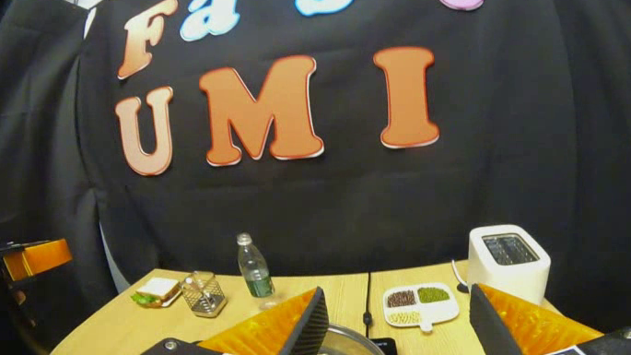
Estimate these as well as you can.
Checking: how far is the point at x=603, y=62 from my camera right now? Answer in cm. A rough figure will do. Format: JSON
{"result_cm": 49}

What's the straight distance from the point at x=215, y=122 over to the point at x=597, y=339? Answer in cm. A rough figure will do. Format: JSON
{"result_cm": 94}

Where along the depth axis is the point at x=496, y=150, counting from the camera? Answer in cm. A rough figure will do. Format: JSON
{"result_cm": 73}

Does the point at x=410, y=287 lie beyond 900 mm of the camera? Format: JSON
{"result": false}

